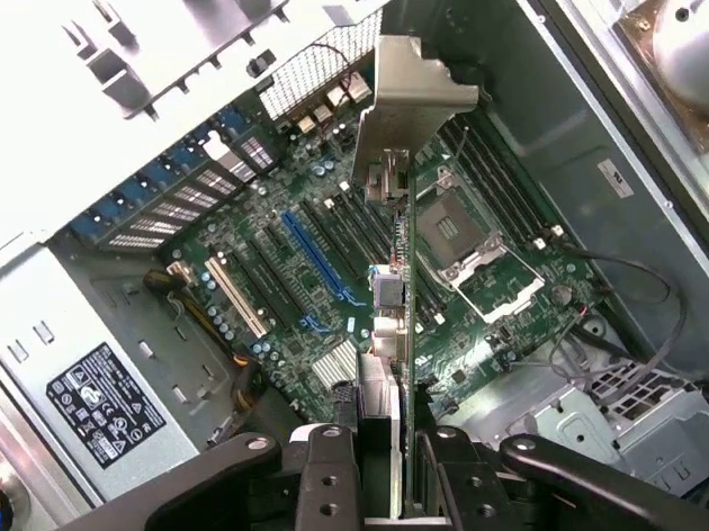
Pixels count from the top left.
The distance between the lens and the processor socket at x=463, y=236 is 41.5 centimeters.
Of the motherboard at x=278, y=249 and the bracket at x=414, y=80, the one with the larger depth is the motherboard.
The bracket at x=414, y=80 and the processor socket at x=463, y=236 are 32.4 centimeters apart.
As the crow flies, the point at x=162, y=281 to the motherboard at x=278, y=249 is 10.5 centimeters.
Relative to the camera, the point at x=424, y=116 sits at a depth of 11.0 centimeters.
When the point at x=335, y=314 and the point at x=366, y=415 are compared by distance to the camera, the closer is the point at x=366, y=415.
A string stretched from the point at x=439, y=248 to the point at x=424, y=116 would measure 31.2 centimeters.
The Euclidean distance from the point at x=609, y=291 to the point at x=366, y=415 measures 37.7 centimeters.
